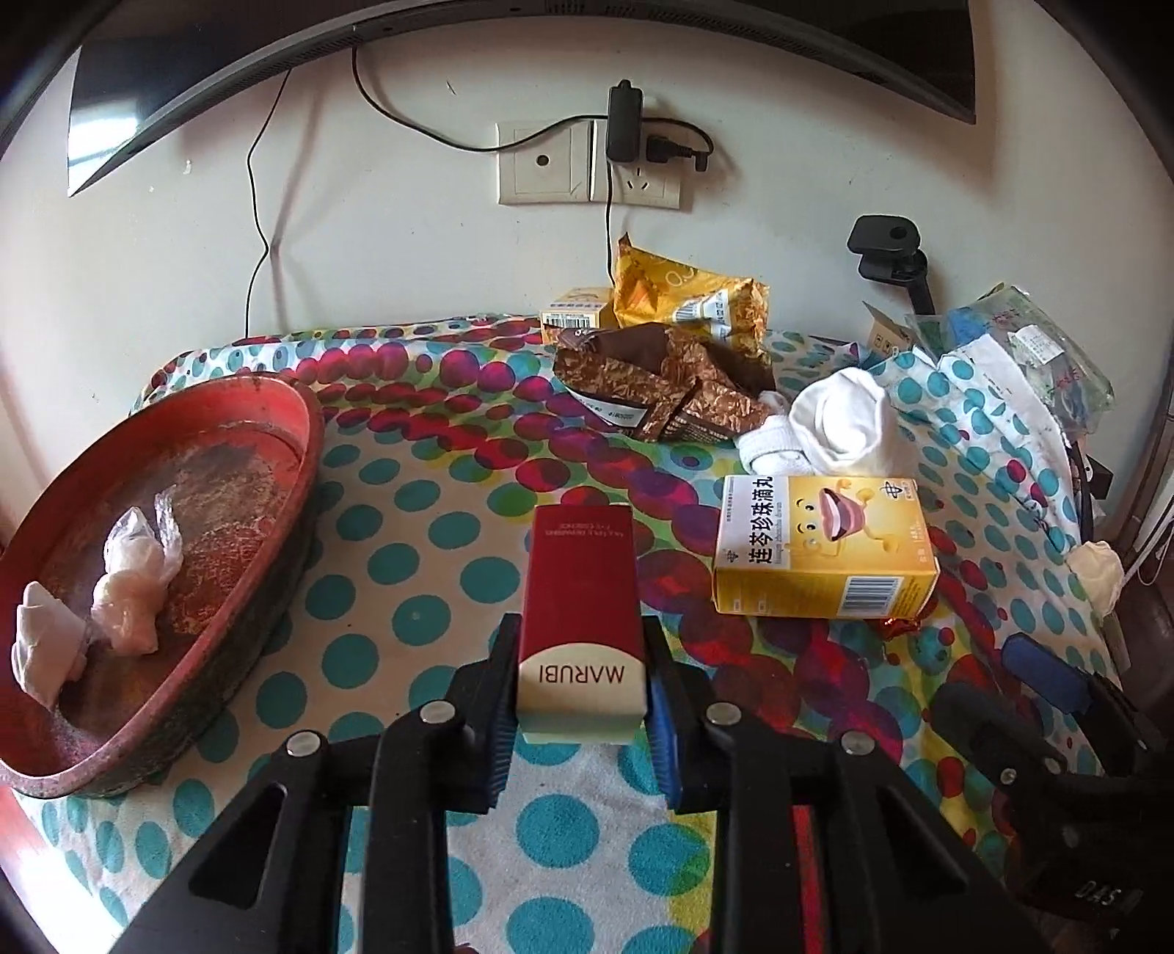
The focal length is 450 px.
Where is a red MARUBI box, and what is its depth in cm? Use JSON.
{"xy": [580, 588], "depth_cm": 10.8}
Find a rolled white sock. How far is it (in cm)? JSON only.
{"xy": [837, 419], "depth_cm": 17.2}
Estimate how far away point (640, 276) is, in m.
0.267
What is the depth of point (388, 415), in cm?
27.8
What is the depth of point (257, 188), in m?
0.288
